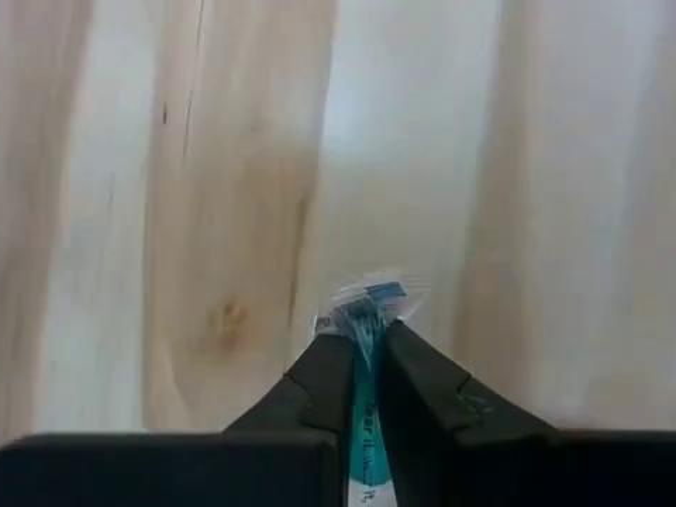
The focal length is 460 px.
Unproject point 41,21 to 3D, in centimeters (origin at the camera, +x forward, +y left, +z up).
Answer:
(10.5, 7.0, 5.5)

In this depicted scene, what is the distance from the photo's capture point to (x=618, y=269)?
0.137 meters

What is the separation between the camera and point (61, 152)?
0.360 ft

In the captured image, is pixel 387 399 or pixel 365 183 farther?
pixel 365 183

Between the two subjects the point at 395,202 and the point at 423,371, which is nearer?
the point at 423,371

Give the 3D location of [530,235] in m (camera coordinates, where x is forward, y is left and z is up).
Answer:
(0.131, -0.054, 0.005)

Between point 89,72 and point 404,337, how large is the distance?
97 mm

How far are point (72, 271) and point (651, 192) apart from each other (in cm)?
16.2

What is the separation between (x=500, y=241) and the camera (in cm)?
13.0

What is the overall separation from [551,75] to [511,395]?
9.2 centimetres

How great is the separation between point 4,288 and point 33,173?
0.030 metres

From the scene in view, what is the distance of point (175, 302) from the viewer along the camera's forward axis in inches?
4.68

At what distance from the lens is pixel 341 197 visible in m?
0.122

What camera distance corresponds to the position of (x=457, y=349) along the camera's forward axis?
0.133 metres

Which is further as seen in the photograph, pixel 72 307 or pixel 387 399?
pixel 72 307

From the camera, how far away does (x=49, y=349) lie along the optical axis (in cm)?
11.6

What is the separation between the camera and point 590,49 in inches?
4.97
